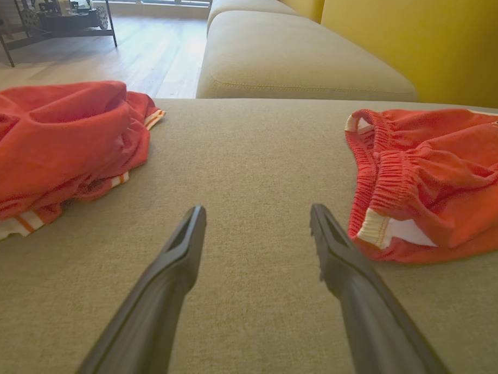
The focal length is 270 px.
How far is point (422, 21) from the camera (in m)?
0.707
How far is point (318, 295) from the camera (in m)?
0.172
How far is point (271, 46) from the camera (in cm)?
74.4
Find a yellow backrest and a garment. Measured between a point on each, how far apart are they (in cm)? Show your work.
Yellow backrest: pixel (484, 42), depth ≈ 55.9 cm
Garment: pixel (43, 144), depth ≈ 16.6 cm
Gap across the image ≈ 70.4 cm
Depth gap = 55.9 - 16.6 = 39.3 cm
Distance = √(gap across the image² + depth gap²) = √(70.4² + 39.3²) = 80.6 cm
